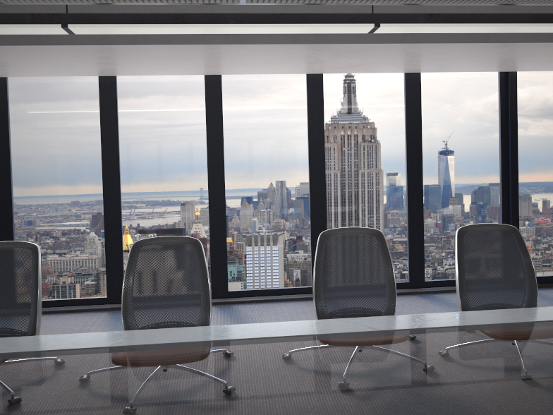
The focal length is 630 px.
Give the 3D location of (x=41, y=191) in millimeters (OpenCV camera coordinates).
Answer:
(-2567, -176, 6916)

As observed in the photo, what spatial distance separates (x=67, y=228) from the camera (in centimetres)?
697

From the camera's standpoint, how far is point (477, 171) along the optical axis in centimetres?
732

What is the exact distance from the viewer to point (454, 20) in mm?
4128

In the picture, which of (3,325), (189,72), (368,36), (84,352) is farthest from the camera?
(189,72)

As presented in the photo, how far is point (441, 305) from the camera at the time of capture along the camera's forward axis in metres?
6.65

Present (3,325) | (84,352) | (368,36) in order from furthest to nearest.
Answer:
(368,36), (3,325), (84,352)

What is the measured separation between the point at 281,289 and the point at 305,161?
1488 mm

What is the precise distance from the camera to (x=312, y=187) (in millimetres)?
7148

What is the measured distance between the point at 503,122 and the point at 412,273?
6.83 feet

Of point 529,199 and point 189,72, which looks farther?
point 529,199

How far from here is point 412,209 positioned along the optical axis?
286 inches

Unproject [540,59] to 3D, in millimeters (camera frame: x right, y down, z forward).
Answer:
(2674, -1495, 6203)

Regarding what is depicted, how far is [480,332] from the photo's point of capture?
2.93 m

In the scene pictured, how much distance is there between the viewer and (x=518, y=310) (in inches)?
130

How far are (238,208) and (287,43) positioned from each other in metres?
2.48

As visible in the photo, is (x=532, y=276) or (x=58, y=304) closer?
(x=532, y=276)

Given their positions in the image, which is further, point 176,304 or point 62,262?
point 62,262

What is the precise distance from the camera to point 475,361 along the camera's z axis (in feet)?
8.27

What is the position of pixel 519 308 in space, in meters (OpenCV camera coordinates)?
(1.31, 0.54, 3.34)

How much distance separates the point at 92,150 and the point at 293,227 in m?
2.40

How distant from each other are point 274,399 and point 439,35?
392 cm

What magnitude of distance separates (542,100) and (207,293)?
5453 millimetres
